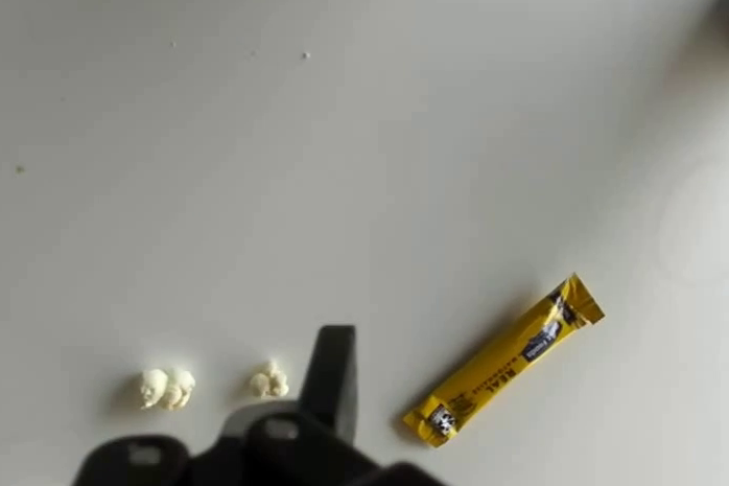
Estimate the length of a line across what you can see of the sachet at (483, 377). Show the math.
Real span ≈ 11.0 cm
Edges: (413, 434), (591, 292)
Apparent span = √((591 - 413)² + (434 - 292)²) = 228 px
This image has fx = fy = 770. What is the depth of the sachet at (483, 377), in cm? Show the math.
Depth = focal length · real span / apparent span = 770 · 11.0 / 228 = 37.1 cm
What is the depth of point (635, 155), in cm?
36.8
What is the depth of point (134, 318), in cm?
31.2
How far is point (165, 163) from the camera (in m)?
0.30
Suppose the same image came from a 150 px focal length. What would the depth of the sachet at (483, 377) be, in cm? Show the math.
Depth = focal length · real span / apparent span = 150 · 11.0 / 228 = 7.2 cm
